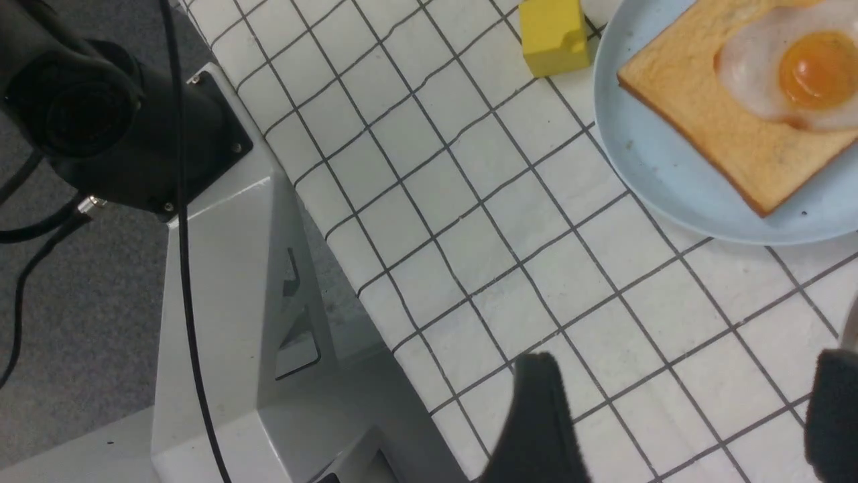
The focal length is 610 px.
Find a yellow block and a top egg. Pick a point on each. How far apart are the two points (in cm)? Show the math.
Yellow block: pixel (546, 59), depth ≈ 38.7 cm
Top egg: pixel (787, 59), depth ≈ 32.8 cm
Gap across the image ≈ 12.1 cm
Depth gap = 38.7 − 32.8 = 5.9 cm
Distance = √(gap across the image² + depth gap²) = √(12.1² + 5.9²) = 13.5 cm
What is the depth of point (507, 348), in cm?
39.1
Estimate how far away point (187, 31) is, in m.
1.327
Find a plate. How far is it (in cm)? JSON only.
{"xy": [662, 168], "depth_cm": 37.0}
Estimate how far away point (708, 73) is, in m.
0.345
